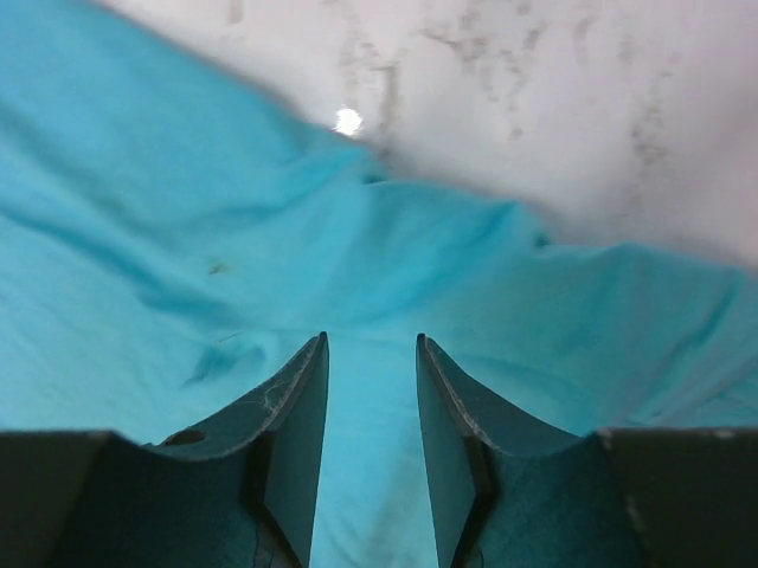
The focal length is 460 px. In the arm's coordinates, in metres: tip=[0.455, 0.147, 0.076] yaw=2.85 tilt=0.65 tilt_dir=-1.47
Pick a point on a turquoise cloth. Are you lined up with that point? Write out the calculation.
Turquoise cloth: pixel (191, 230)
Spot straight below the gripper: (405, 304)
Gap right in the picture ≈ -0.112 m
Gap up in the picture ≈ 0.025 m
Picture right, in the arm's axes = (cos(yaw), sin(yaw)) = (cos(2.85), sin(2.85)) = (-0.958, 0.287)
Picture up, in the arm's axes = (-sin(yaw), cos(yaw)) = (-0.287, -0.958)
Move = gap right × picture right + gap up × picture up = -0.112 × (-0.958, 0.287) + 0.025 × (-0.287, -0.958) = (0.100, -0.056) m
Target = tip + move = (0.455, 0.147) + (0.100, -0.056) = (0.555, 0.091) m
Distance to move = √(0.100² + (-0.056)²) = 0.115 m
Lined up (within 0.02 m)? 0.115 ≥ 0.02, so no
